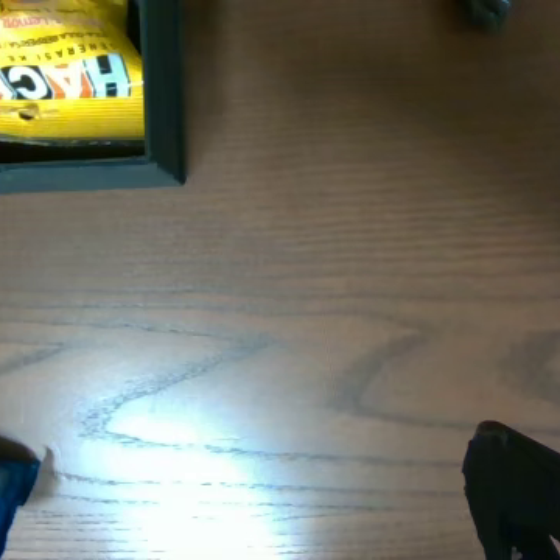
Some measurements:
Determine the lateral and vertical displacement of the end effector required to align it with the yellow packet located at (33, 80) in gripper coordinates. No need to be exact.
Left: 0.08 m, up: 0.06 m.
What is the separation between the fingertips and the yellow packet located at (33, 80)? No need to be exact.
0.19 m.
